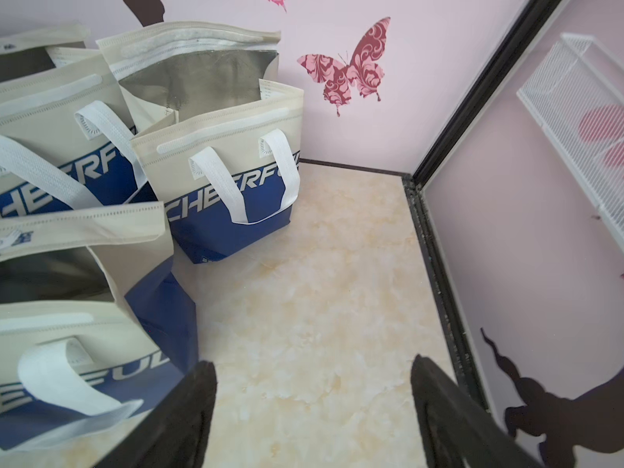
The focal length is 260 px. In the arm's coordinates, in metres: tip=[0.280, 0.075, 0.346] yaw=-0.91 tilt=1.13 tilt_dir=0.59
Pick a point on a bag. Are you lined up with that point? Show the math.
Bag: pixel (22, 344)
Where the gripper would land if it went straight down: (276, 425)
Gap right in the picture ≈ -0.191 m
Gap up in the picture ≈ 0.032 m
Picture right, in the arm's axes = (cos(yaw), sin(yaw)) = (cos(-0.91), sin(-0.91)) = (0.614, -0.790)
Picture up, in the arm's axes = (-sin(yaw), cos(yaw)) = (0.790, 0.614)
Move = gap right * picture right + gap up * picture up = -0.191 * (0.614, -0.790) + 0.032 * (0.790, 0.614) = (-0.092, 0.171) m
New position = tip + move = (0.280, 0.075) + (-0.092, 0.171) = (0.188, 0.246) m
Distance to move = sqrt((-0.092)^2 + 0.171^2) = 0.194 m
Lined up (within 0.02 m)? 0.194 >= 0.02, so no
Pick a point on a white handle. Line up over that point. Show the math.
White handle: pixel (206, 160)
Where the gripper would land if it went straight down: (276, 425)
Gap right in the picture ≈ -0.107 m
Gap up in the picture ≈ 0.211 m
Picture right, in the arm's axes = (cos(yaw), sin(yaw)) = (cos(-0.91), sin(-0.91)) = (0.614, -0.790)
Picture up, in the arm's axes = (-sin(yaw), cos(yaw)) = (0.790, 0.614)
Move = gap right * picture right + gap up * picture up = -0.107 * (0.614, -0.790) + 0.211 * (0.790, 0.614) = (0.101, 0.214) m
New position = tip + move = (0.280, 0.075) + (0.101, 0.214) = (0.381, 0.289) m
Distance to move = sqrt(0.101^2 + 0.214^2) = 0.237 m
Already lined up (within 0.02 m)? 0.237 >= 0.02, so no
